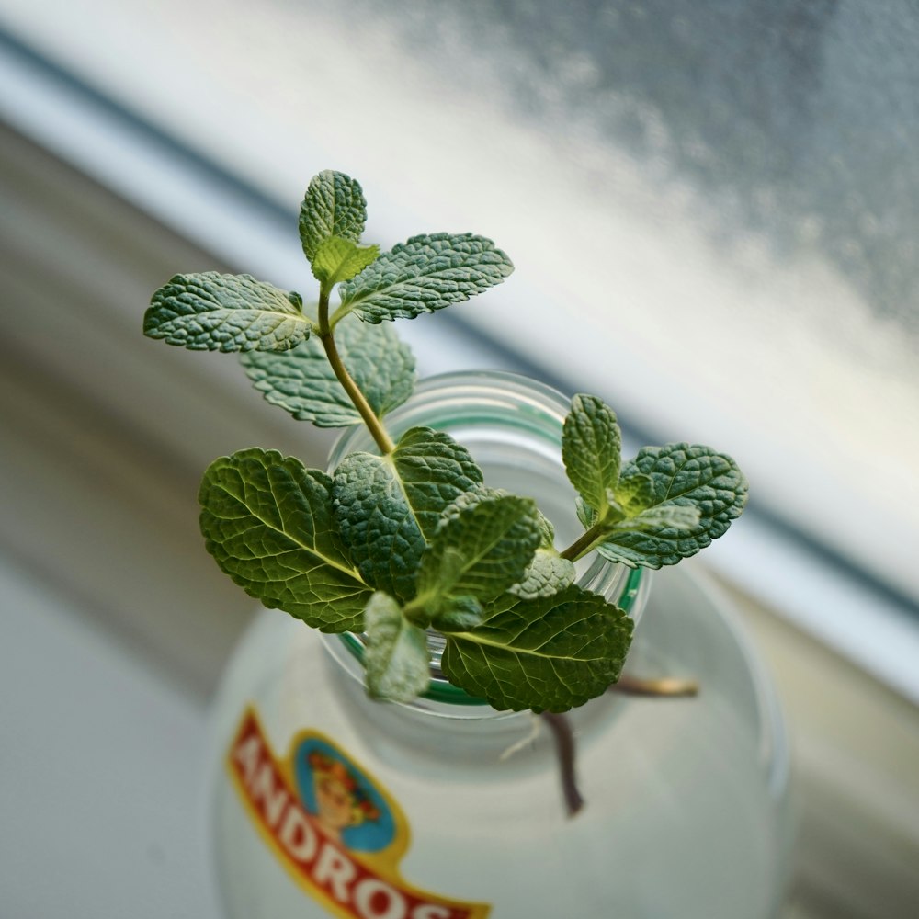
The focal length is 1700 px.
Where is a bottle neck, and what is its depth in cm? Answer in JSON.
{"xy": [511, 465], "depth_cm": 24.5}
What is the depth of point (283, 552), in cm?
19.2
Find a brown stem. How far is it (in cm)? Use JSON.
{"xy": [565, 759], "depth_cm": 23.6}
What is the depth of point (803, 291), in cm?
30.9
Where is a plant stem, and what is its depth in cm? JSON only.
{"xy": [349, 381], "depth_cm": 19.4}
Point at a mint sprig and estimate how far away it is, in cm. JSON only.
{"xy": [424, 482], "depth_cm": 19.6}
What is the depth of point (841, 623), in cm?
31.4
